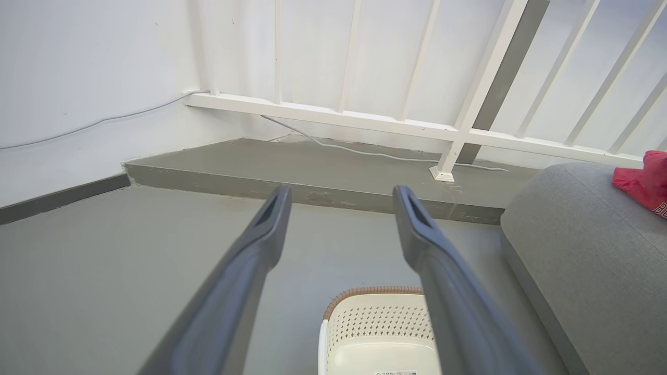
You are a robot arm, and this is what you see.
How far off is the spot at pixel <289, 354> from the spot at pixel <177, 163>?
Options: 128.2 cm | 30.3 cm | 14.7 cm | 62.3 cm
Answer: 62.3 cm
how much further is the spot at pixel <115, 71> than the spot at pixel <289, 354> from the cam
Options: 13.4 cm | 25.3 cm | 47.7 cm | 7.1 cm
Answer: 13.4 cm
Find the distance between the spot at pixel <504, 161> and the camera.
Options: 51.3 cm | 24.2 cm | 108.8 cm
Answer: 108.8 cm
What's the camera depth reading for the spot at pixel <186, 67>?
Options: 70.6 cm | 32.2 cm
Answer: 70.6 cm
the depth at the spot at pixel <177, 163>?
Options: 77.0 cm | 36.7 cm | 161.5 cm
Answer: 77.0 cm
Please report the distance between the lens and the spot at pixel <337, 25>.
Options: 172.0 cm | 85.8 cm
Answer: 85.8 cm
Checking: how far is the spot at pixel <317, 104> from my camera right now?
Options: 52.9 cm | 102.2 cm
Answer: 102.2 cm
